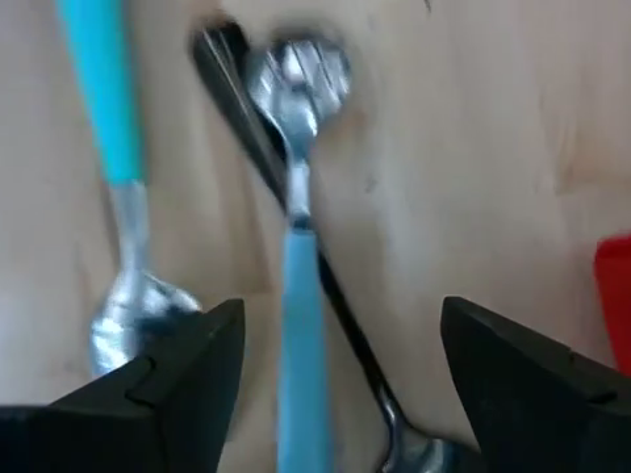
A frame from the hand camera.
Q: Compared with the spot now at the image centre, does the spoon at (142, 306) slip out of the picture later or earlier when the camera turns left?
A: Later
Q: If the spoon at (142, 306) were removed, would the number of items to the left of the gripper, from the camera's view, go down?
A: Yes
